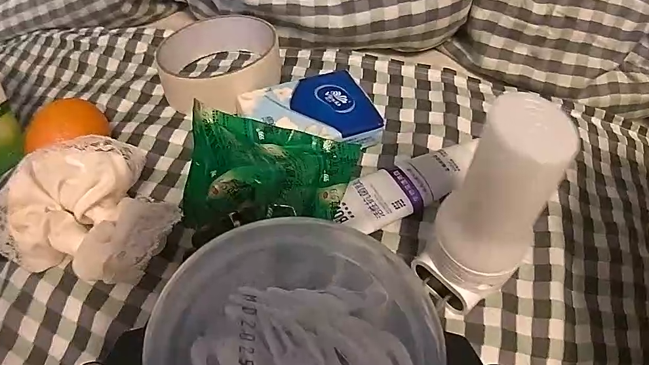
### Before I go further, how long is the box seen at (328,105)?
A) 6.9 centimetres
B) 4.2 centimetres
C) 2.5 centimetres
A

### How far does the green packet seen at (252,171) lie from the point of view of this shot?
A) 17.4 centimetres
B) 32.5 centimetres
A

